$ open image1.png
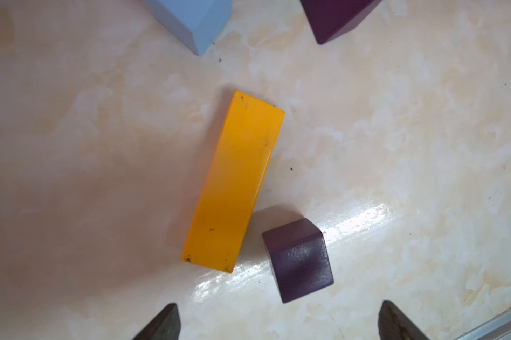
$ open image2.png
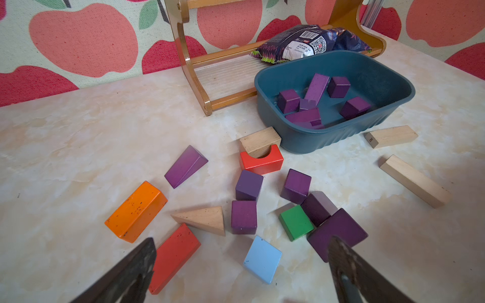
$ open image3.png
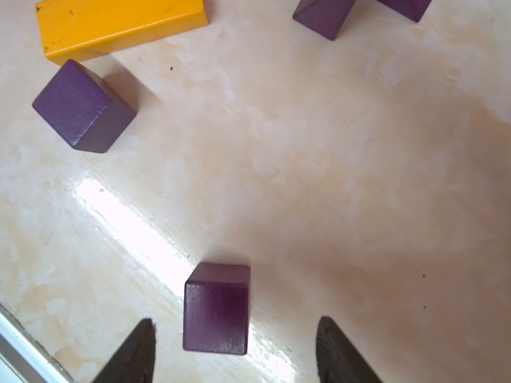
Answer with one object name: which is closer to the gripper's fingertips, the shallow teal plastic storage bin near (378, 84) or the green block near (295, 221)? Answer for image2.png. the green block
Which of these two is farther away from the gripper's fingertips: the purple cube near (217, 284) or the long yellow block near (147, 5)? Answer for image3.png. the long yellow block
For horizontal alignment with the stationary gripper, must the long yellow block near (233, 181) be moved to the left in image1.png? no
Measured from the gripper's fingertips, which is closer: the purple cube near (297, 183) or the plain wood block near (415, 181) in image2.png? the purple cube
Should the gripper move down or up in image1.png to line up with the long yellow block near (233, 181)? up
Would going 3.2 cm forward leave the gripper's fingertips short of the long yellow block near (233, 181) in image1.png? yes
